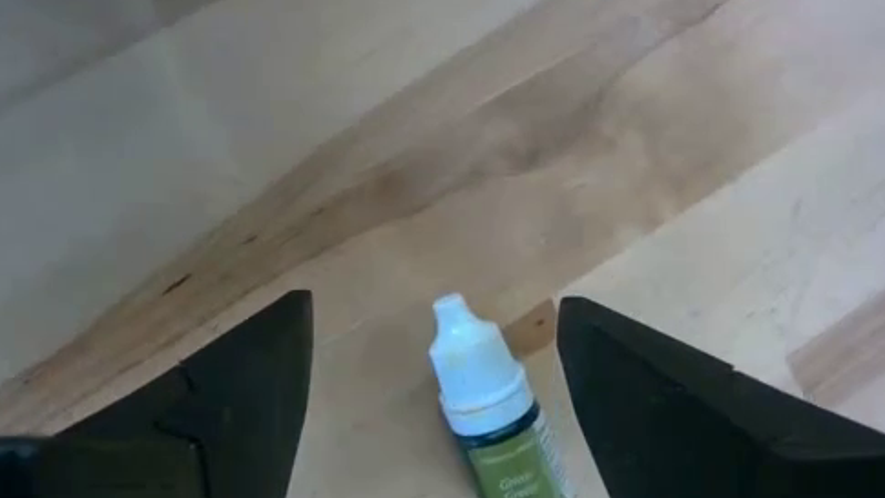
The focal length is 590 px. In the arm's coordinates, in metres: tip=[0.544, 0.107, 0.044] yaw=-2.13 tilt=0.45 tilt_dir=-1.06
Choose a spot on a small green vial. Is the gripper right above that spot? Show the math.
Small green vial: at (499, 427)
Going straight down, the gripper lands at: (416, 309)
Error right in the image ~ 0.012 m
Error up in the image ~ -0.022 m
Image right, in the arm's axes = (cos(yaw), sin(yaw)) = (cos(-2.13), sin(-2.13)) = (-0.531, -0.848)
Image up, in the arm's axes = (-sin(yaw), cos(yaw)) = (0.848, -0.531)
Move = error right * image right + error up * image up = 0.012 * (-0.531, -0.848) + (-0.022) * (0.848, -0.531) = (-0.025, 0.002) m
Goal = tip + move = (0.544, 0.107) + (-0.025, 0.002) = (0.519, 0.109) m
Length of the move = sqrt((-0.025)**2 + 0.002**2) = 0.025 m
Lined up (within 0.02 m)? 0.025 >= 0.02, so no
